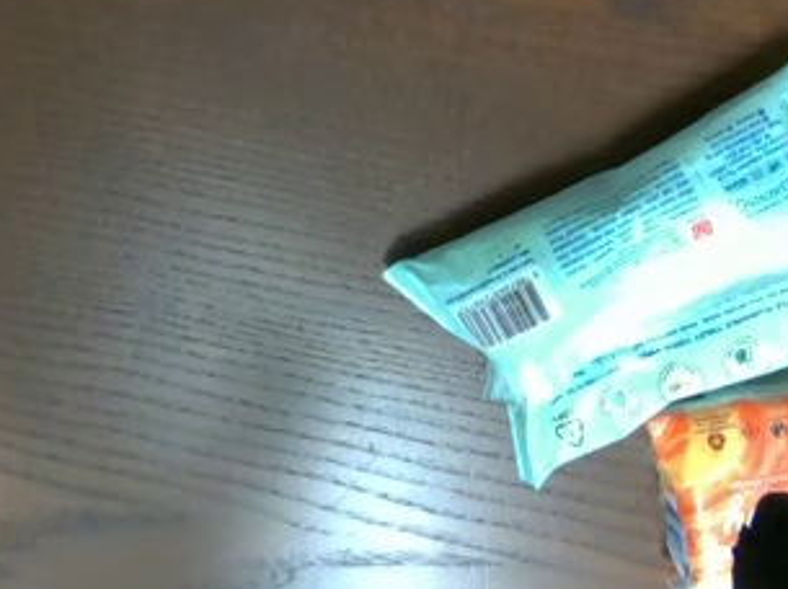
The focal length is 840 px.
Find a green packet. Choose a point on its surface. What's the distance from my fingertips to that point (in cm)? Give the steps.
Where the fingertips would meet: at (343, 540), depth ≈ 9.5 cm
Green packet: at (683, 277), depth ≈ 22.9 cm
Ahead = object depth - fingertip depth = 22.9 - 9.5 = 13.4 cm
Right of the fingertips ≈ 9.1 cm
Down from the fingertips ≈ -2.4 cm
Total distance = √(ahead² + right² + down²) = √(13.4² + 9.1² + (-2.4)²) = 16.4 cm
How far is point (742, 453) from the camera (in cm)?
23.5
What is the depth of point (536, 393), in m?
0.245
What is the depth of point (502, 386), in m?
0.248
